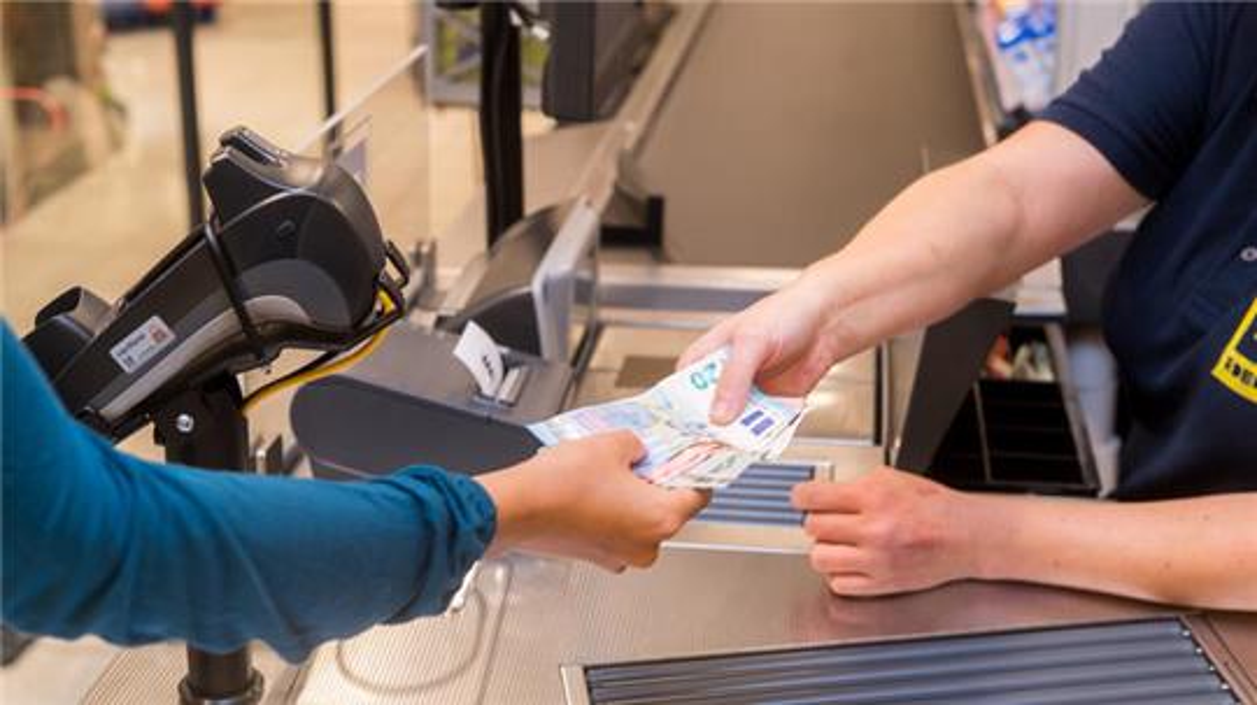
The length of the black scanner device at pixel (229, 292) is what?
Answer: It's 0.20 m long.
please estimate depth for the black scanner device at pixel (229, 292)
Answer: I'd say 1.30 m.
